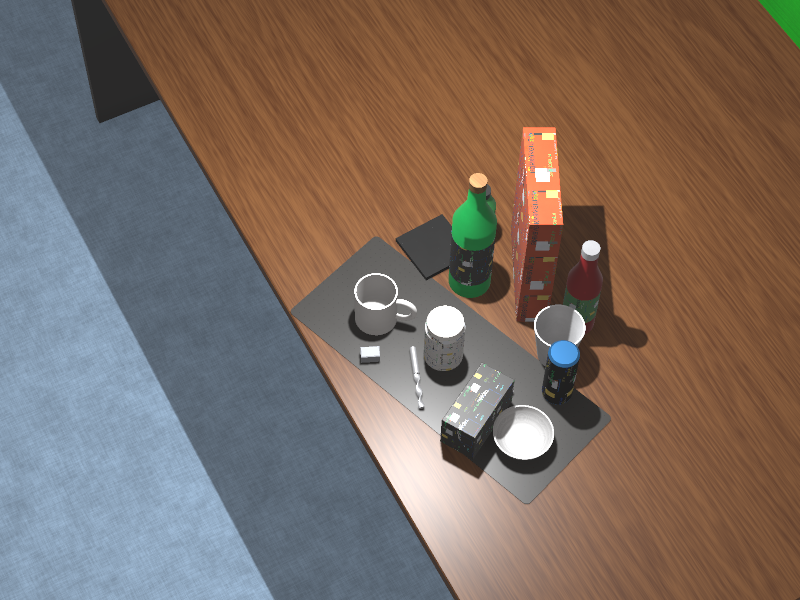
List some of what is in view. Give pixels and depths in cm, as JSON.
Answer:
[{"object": "cup", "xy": [557, 328], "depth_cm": 299.0}]

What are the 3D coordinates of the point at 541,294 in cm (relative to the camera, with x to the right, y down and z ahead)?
(24.4, -0.9, 296.3)

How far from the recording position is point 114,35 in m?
3.86

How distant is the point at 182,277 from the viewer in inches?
151.14

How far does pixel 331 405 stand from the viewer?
366.9 cm

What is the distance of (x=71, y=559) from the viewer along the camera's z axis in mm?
3471

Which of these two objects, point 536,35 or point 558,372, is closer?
point 558,372

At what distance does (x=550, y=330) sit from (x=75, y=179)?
145.4 centimetres

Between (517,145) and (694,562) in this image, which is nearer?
(694,562)

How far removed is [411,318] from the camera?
299.8 cm

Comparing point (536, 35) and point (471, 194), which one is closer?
point (471, 194)

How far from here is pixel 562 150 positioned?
127.72 inches

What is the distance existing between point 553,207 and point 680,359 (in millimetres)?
402

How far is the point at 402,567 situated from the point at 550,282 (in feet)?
2.71

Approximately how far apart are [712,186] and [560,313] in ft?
1.50

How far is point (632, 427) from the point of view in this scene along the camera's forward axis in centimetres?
292.8

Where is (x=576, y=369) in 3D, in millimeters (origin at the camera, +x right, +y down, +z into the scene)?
(295, 116, 2868)

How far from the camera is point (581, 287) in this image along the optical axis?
2.90m
